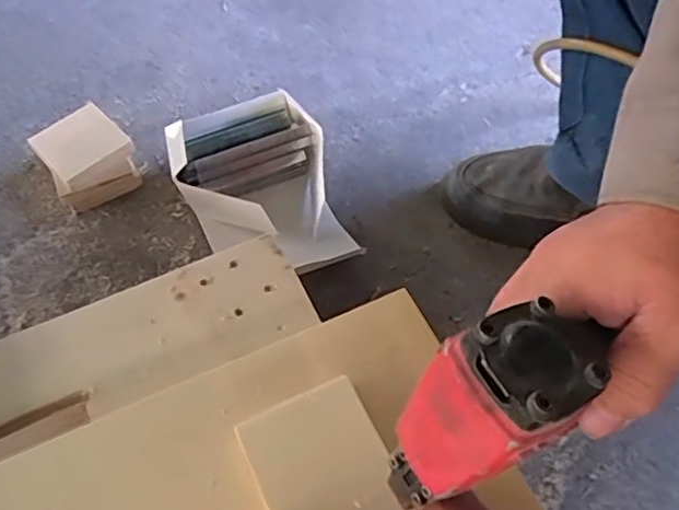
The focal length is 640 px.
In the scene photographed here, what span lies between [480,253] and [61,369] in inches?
14.71

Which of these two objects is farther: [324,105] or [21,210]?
[324,105]

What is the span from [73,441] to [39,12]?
24.54 inches

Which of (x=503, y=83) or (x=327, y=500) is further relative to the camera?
(x=503, y=83)

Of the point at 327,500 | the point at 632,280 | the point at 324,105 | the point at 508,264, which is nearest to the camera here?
the point at 632,280

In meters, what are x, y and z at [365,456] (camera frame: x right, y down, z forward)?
(0.015, 0.114, 0.362)

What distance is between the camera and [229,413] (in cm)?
39.4

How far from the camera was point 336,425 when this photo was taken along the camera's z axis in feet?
1.218

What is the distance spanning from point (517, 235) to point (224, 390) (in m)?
0.312

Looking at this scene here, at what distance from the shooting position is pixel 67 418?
40.7cm

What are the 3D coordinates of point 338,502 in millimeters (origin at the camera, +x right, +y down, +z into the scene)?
(-1, 135, 349)

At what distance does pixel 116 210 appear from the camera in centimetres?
62.5

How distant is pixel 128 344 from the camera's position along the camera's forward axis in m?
0.427

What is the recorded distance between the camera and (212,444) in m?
0.386

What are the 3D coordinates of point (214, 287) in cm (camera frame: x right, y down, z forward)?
(-8.9, 2.3, 45.5)

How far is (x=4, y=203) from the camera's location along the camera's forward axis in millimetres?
628

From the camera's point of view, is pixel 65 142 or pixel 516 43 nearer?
pixel 65 142

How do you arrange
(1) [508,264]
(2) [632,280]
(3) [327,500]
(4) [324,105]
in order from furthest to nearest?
1. (4) [324,105]
2. (1) [508,264]
3. (3) [327,500]
4. (2) [632,280]

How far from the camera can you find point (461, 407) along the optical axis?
23.9cm

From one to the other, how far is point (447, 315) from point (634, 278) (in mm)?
319

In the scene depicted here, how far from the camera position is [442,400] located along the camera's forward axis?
0.818 ft

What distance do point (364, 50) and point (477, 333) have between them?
0.592 meters

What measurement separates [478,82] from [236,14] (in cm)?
30.6
